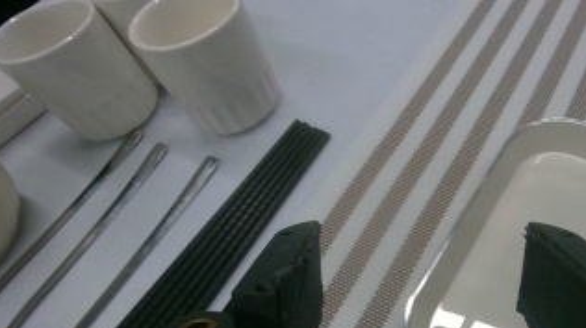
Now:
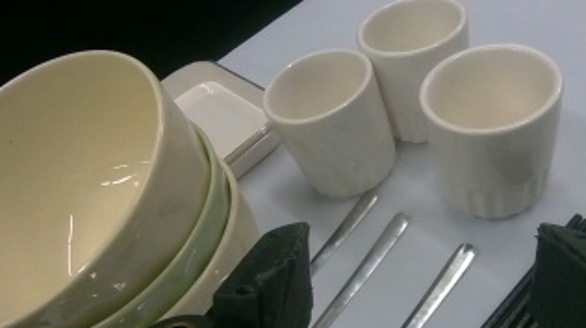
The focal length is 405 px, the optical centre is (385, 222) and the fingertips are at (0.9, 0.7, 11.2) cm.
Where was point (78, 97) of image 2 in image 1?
out of view
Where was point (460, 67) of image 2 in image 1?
[169, 4]
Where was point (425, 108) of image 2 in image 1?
[130, 36]
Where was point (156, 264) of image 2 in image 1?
out of view
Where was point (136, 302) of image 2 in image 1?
out of view
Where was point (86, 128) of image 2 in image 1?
out of view
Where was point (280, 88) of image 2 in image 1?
[7, 37]
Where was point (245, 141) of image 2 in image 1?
out of view
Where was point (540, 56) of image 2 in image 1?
out of view
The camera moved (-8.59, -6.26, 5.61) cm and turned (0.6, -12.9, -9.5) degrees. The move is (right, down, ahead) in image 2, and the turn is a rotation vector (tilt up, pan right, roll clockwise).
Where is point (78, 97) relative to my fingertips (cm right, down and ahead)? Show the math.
In image 1: out of view, so can't triangulate
Depth by eye ≈ 18.7 cm
Right of the camera ≈ -14.3 cm
Down from the camera ≈ -5.9 cm
From the fingertips = (right, down, depth) − fingertips = (-14.3, -5.9, 18.7) − (0.9, 0.7, 11.2) = (-15.2, -6.6, 7.5) cm
If I closed now, would that point be between the fingertips? no
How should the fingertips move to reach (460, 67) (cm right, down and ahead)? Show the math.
In image 1: (169, 4)
Lens distortion: small
With the camera's turn undone = (169, 4) rotated by (-0.6, 12.9, 9.5) degrees = (310, 3)
Disparity in x = 310 − 460 = -150 px
Pixels from centre = 310 − 385 = -75 px
Depth = (focal length × move right − pixels from centre × move ahead) / disparity = (405 × (-8.59) − (-75) × 5.61) / (-150) = (-3478.95 − (-420.75)) / (-150) = -3058.2 / (-150) = 20.4 cm
Right of the camera = (x − centre x) × depth / focal length = (460 − 385) × 20.4 / 405 = 3.8 cm
Down from the camera = (y − centre y) × depth / focal length = (67 − 222) × 20.4 / 405 = -7.8 cm
From the fingertips = (right, down, depth) − fingertips = (3.8, -7.8, 20.4) − (0.9, 0.7, 11.2) = (2.9, -8.5, 9.2) cm
If I closed now, would that point be between the fingertips? no
